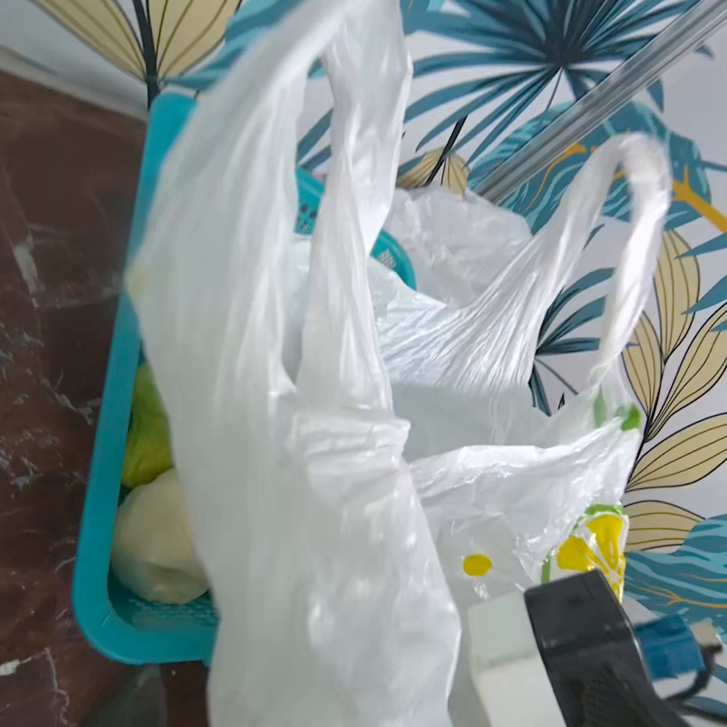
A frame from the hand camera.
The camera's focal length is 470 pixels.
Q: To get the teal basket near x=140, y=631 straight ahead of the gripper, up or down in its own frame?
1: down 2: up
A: 1
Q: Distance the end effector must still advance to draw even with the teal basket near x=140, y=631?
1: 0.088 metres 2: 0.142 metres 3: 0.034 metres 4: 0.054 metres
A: 1
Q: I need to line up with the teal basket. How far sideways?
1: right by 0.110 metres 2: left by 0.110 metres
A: 2
